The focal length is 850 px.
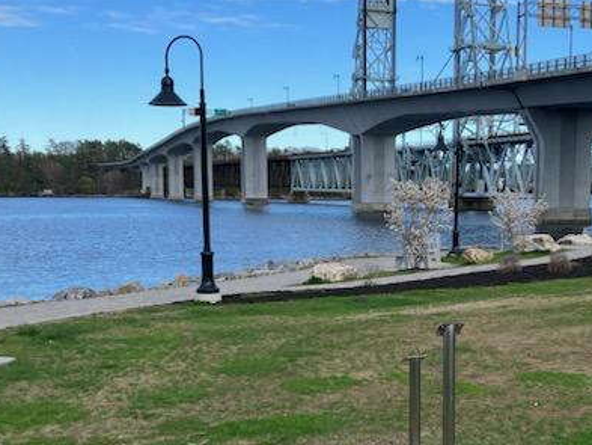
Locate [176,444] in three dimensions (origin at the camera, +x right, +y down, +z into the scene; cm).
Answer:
(-107, 202, 798)

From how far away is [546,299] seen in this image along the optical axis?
17.7 m

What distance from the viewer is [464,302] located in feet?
58.3

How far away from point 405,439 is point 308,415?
4.19 feet

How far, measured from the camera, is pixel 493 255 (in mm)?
30460

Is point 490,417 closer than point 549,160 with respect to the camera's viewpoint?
Yes

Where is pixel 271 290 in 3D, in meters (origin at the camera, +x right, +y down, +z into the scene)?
(-0.58, 1.72, 21.86)

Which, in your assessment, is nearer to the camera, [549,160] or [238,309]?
[238,309]

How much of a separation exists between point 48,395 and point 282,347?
3.64m

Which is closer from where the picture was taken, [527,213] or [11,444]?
[11,444]

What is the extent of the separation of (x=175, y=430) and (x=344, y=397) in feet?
6.58

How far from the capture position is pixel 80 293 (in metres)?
23.9

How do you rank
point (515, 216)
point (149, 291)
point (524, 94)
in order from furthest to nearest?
point (524, 94) > point (515, 216) > point (149, 291)

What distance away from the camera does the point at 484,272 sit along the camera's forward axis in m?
24.3

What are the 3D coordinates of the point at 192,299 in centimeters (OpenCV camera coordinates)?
(-232, 175, 1988)

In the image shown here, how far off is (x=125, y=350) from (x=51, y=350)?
3.33 feet

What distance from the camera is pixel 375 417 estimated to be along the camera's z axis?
28.3ft

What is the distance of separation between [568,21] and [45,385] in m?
60.3

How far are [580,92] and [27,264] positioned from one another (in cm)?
4088

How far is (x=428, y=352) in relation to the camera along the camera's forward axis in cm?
1194

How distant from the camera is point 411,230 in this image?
27927mm

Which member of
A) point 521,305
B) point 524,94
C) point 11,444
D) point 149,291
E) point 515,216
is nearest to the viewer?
point 11,444

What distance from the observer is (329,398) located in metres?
9.49
